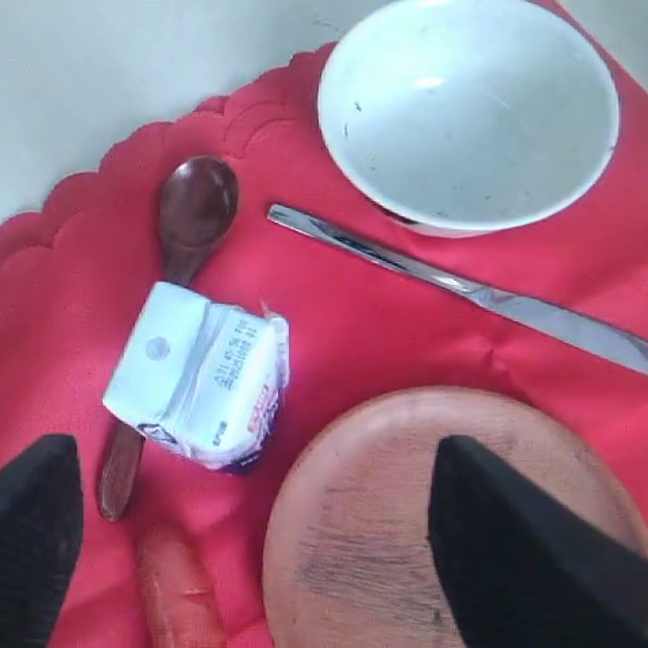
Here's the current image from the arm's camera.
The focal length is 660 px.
Query: fingertips to the wooden plate at (378, 520), full move in tool frame pls
Result: right: 51 millimeters / down: 109 millimeters / forward: 125 millimeters
Query: Would you say the milk carton at (203, 380) is less than 140 millimeters from the gripper's fingertips?
Result: yes
